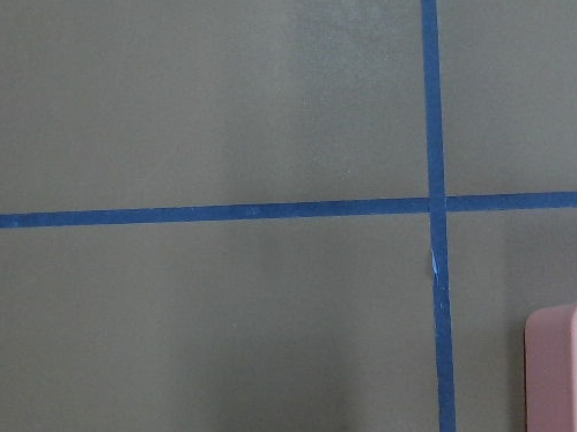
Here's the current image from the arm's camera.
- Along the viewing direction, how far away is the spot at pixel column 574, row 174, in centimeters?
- About 33.2 centimeters.
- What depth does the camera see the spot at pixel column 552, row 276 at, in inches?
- About 12.8 inches.
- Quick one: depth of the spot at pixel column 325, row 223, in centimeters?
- About 35.0 centimeters.
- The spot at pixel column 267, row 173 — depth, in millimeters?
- About 361 millimeters.
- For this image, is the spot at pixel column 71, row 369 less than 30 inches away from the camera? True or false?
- True.
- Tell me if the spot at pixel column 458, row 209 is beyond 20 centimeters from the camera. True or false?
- True.
